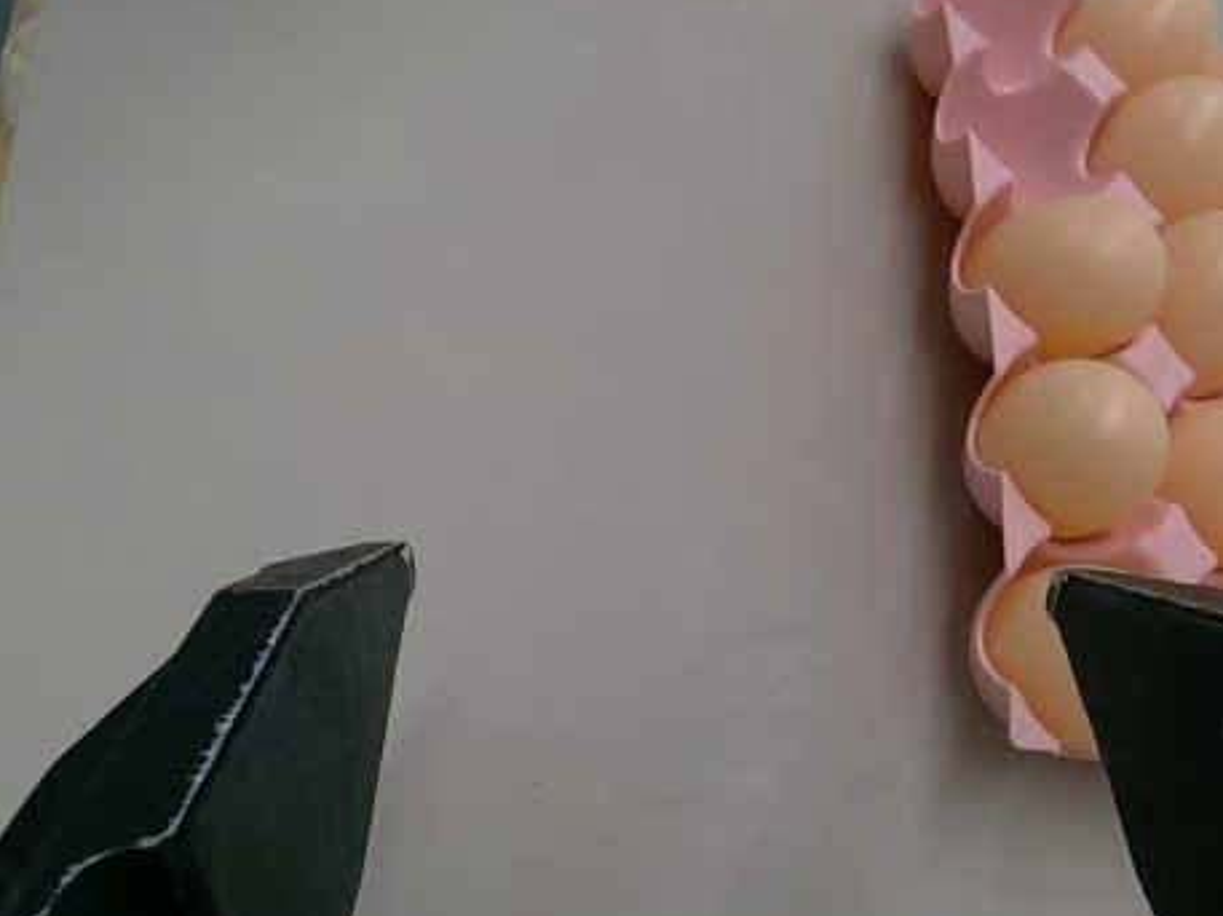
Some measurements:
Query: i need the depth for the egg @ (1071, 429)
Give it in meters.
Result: approximately 0.228 m
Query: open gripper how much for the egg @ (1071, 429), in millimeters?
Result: approximately 39 mm
